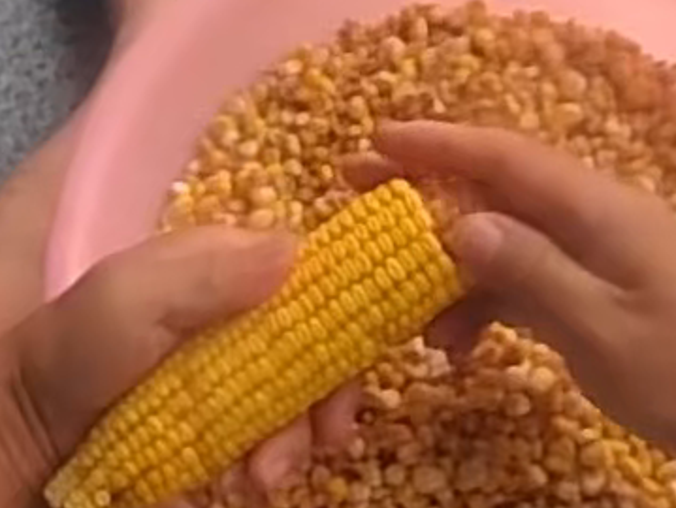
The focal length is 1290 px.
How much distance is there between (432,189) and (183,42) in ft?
0.55

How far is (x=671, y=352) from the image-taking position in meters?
0.40

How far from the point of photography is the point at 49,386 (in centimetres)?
44.5

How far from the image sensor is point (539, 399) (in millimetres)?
494

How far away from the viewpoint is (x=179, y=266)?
438 millimetres

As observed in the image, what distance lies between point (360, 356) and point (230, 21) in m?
0.19

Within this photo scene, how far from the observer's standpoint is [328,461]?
19.83 inches

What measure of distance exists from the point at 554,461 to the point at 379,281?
11.5 cm

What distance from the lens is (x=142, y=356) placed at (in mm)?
441

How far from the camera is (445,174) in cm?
43.6

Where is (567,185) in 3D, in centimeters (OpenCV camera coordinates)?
(7.2, -2.1, 41.5)

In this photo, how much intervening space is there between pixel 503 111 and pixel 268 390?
17.5 centimetres

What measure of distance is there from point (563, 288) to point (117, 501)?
0.560ft

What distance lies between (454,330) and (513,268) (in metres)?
0.05

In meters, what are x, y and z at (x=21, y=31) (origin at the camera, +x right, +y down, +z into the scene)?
(-0.244, -0.171, 1.002)

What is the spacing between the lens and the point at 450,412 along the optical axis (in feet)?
1.61

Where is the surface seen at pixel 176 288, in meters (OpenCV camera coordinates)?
(-0.055, 0.012, 0.435)

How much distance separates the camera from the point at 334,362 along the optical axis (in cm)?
43.7
